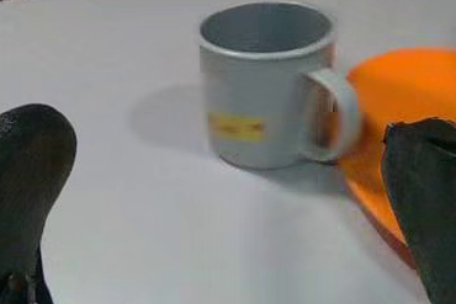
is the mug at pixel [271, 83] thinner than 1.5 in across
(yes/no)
no

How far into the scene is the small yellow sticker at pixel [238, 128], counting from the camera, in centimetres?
29.8 cm

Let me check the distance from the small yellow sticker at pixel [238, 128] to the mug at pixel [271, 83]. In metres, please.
0.039 m

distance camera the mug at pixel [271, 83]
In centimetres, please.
27.3 cm

